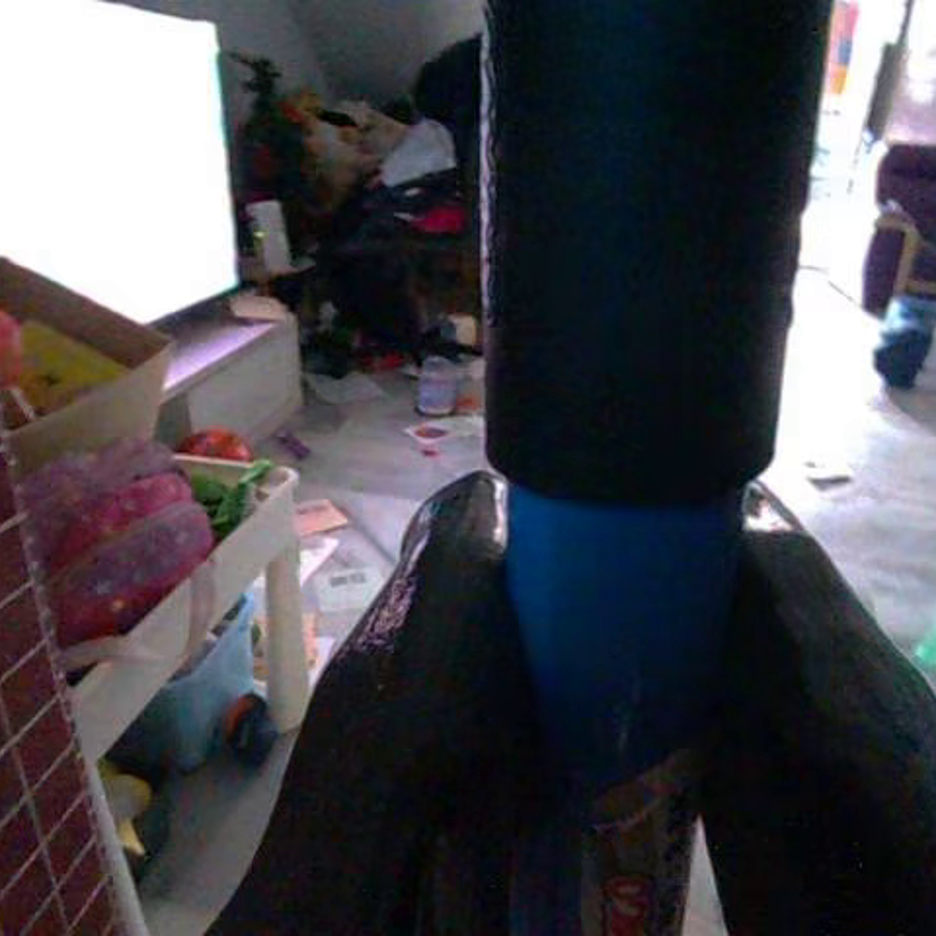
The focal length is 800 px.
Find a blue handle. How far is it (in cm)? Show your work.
Location: (624, 624)
Opposite edges: (523, 639), (718, 650)
Apparent span = sqrt((718 - 523)^2 + (650 - 639)^2) = 195 px
Physical span: about 1.6 cm
Depth = focal length * physical span / apparent span = 800 * 1.6 / 195 = 6.6 cm
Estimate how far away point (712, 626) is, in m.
0.07
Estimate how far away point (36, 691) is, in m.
0.54
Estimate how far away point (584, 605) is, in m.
0.06
